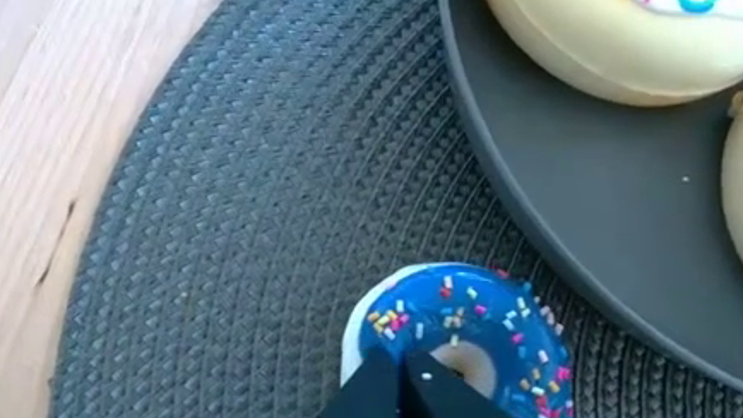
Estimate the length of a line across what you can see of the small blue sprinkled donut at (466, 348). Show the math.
True size: about 4.5 cm
Edge pixels: (354, 308), (570, 368)
Apparent size = sqrt((570 - 354)^2 + (368 - 308)^2) = 224 px
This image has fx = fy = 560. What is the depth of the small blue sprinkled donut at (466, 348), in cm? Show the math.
Distance from the camera = focal length * true size / apparent size = 560 * 4.5 / 224 = 11.2 cm
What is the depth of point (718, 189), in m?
0.137
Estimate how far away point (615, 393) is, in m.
0.128
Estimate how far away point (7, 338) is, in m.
0.117
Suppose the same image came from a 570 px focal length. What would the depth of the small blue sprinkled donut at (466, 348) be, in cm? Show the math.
Distance from the camera = focal length * true size / apparent size = 570 * 4.5 / 224 = 11.5 cm
